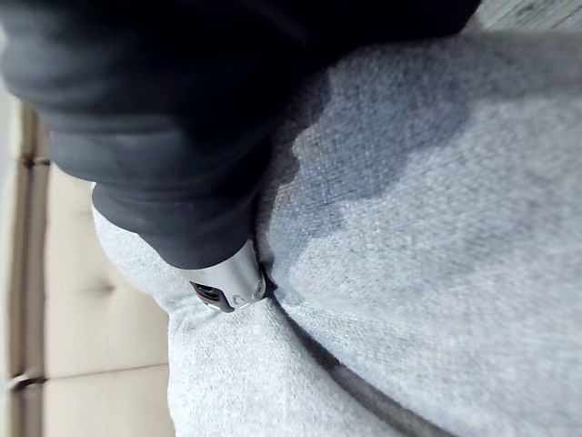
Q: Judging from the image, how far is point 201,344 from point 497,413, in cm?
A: Close to 10.8 cm.
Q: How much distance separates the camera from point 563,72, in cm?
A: 4.6 cm or so.
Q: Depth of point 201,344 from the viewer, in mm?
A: The depth is 124 mm.
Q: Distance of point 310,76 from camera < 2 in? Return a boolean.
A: false
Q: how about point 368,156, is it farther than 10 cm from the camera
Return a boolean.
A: false
